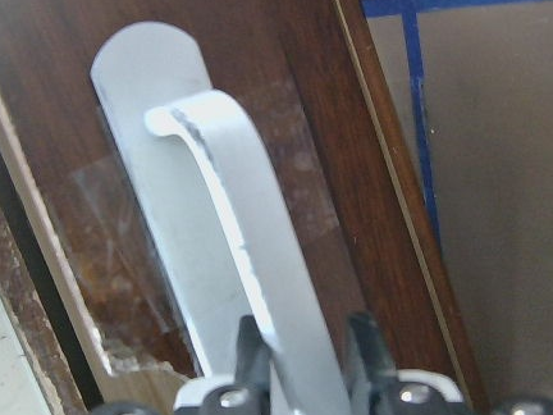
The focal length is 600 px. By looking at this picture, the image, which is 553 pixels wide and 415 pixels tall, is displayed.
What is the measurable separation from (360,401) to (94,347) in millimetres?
75

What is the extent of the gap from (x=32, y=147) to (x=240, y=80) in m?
0.061

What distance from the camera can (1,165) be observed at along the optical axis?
0.229 meters

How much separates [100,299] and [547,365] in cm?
22.8

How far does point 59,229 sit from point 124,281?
0.85 inches

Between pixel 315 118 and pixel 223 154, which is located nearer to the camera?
pixel 223 154

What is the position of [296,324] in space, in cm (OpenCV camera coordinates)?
(0.4, 2.6, 13.5)

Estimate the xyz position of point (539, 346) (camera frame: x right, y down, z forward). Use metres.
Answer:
(0.126, 0.067, 0.291)

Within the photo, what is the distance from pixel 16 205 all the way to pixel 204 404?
154 millimetres

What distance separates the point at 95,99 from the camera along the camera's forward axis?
15.5 centimetres

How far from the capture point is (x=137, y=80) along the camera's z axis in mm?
152

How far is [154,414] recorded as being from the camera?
0.349 ft

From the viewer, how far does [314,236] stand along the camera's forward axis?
0.195 metres

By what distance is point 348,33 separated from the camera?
0.295m

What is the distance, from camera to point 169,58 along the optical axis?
0.506 ft

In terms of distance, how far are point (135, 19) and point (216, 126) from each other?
0.163 ft

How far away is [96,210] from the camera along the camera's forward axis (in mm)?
156

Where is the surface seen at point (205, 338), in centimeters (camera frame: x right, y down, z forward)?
(-1.9, 3.4, 15.7)

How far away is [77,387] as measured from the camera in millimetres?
238

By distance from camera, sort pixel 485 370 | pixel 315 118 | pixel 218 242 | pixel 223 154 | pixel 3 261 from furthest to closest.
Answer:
pixel 485 370 > pixel 315 118 > pixel 3 261 > pixel 218 242 > pixel 223 154

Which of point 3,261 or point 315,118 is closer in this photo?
point 3,261

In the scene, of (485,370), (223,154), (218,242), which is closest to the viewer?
(223,154)

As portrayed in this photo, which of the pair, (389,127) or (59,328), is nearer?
(59,328)
